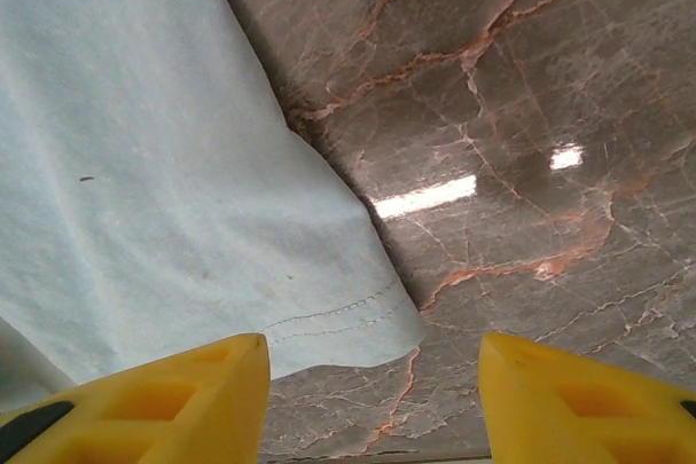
L/R of the cloth at (174,223) w.r.t. gripper ... left
the cloth at (174,223) forward distance from tips along the gripper's pointing direction ... 60 mm
